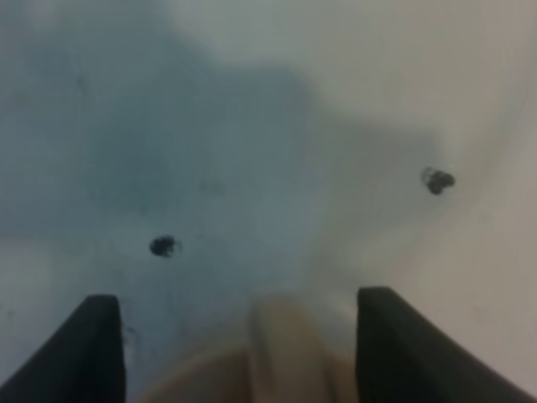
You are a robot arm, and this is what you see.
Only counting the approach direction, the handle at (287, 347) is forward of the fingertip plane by 3.4 cm.
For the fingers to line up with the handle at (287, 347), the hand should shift 1.3 cm to the right.
